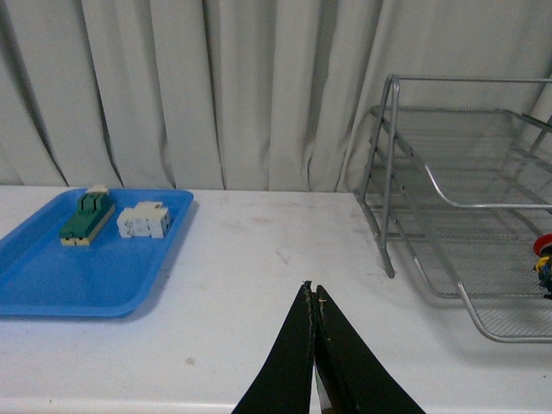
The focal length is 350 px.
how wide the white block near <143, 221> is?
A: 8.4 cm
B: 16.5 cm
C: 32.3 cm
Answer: A
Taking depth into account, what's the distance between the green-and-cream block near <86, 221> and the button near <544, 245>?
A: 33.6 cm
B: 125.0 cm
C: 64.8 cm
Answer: C
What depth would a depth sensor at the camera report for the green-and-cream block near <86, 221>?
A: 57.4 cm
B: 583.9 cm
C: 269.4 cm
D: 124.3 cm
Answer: A
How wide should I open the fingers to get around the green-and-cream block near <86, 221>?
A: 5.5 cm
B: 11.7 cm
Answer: A
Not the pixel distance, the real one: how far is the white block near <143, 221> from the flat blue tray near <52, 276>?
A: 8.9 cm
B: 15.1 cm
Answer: B
